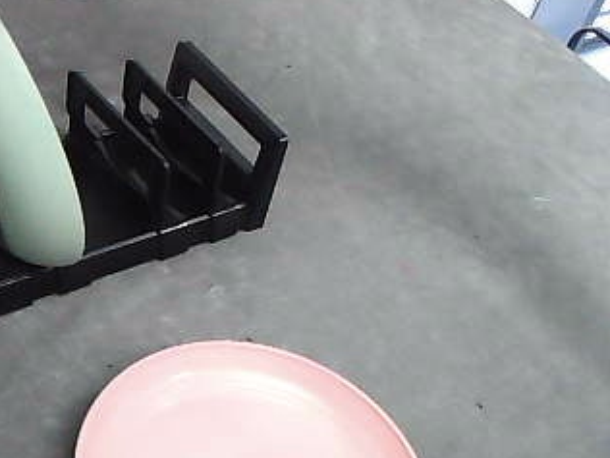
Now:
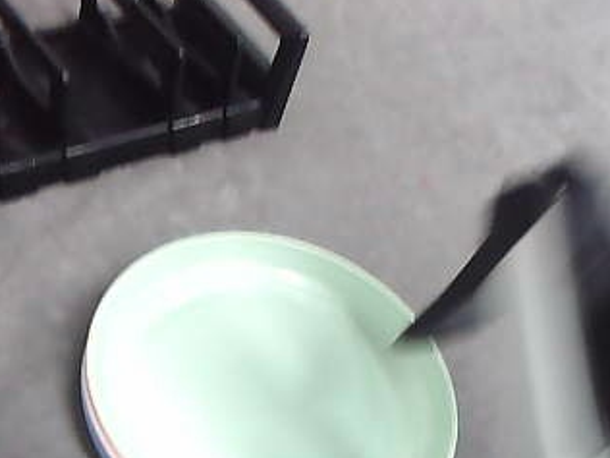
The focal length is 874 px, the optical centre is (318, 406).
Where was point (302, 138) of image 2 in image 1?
[285, 234]
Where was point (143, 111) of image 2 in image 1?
[132, 220]
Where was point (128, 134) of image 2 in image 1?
[117, 243]
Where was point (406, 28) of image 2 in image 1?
[380, 123]
